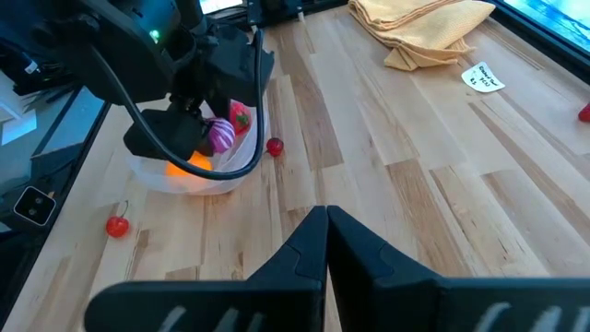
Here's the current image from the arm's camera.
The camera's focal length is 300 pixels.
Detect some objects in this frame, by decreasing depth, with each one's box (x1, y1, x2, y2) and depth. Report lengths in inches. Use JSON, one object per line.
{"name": "yellow cloth", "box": [348, 0, 495, 71], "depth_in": 19.9}
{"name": "white paper tag", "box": [461, 62, 505, 92], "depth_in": 16.8}
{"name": "red object", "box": [266, 137, 284, 157], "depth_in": 15.7}
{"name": "red cherry", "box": [106, 216, 129, 238], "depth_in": 14.2}
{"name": "translucent plastic bowl", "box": [126, 104, 268, 196], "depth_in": 14.0}
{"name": "purple striped ball", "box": [207, 118, 235, 153], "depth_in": 10.7}

